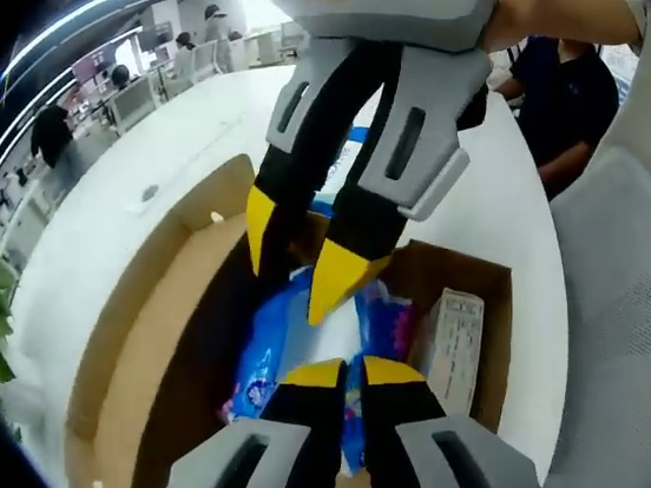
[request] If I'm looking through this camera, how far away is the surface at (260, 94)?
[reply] Somewhere near 53.9 cm.
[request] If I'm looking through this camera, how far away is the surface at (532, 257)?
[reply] Somewhere near 20.2 cm.
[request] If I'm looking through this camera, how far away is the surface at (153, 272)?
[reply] Somewhere near 21.5 cm.
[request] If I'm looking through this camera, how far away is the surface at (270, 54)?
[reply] Somewhere near 339.8 cm.
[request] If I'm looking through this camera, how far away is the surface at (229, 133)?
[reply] Somewhere near 41.6 cm.
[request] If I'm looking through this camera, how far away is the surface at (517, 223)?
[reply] Somewhere near 23.0 cm.
